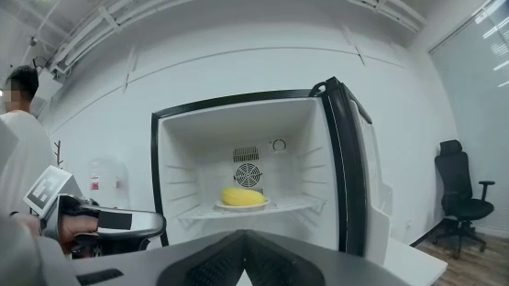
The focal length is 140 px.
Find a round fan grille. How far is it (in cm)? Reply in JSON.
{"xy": [248, 176], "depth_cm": 45.9}
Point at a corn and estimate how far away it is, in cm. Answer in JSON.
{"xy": [242, 198], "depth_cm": 31.7}
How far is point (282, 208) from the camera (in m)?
0.289
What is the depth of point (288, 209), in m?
0.287
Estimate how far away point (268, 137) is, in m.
0.470
